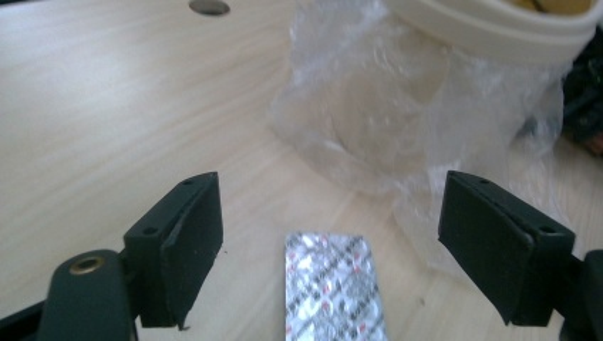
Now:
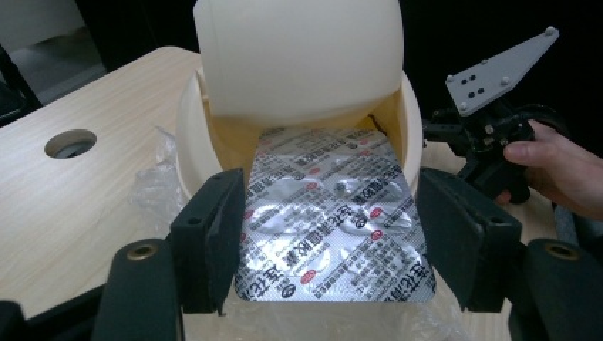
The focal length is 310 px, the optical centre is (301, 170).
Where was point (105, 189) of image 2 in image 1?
[240, 45]
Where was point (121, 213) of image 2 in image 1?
[253, 65]
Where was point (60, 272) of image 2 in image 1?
[206, 88]
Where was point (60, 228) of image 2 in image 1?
[204, 60]
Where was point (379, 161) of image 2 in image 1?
moved
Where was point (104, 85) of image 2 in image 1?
out of view
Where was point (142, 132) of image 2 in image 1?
[269, 15]
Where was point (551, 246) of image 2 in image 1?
on the gripper
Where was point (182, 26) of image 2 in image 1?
out of view
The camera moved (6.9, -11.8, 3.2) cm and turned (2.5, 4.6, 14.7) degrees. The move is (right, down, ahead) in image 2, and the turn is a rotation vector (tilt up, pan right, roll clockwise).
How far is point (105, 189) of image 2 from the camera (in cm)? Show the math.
Same point in image 1: (240, 45)
Lens distortion: small
With the camera's turn undone = (240, 45) rotated by (-2.5, -4.6, -14.7) degrees = (187, 80)
Shift in y = 80 - 189 = -109 px
Pixels from centre = 80 - 170 = -90 px
Depth = (focal length × move down - pixels from centre × move ahead) / shift = (310 × (-11.8) - (-90) × 3.2) / (-109) = (-3658 - (-288)) / (-109) = -3370 / (-109) = 30.9 cm
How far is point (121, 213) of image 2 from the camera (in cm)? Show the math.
Same point in image 1: (253, 65)
Lens distortion: small
With the camera's turn undone = (253, 65) rotated by (-2.5, -4.6, -14.7) degrees = (204, 97)
Shift in y = 97 - 213 = -116 px
Pixels from centre = 97 - 170 = -73 px
Depth = (focal length × move down - pixels from centre × move ahead) / shift = (310 × (-11.8) - (-73) × 3.2) / (-116) = (-3658 - (-233.6)) / (-116) = -3424.4 / (-116) = 29.5 cm
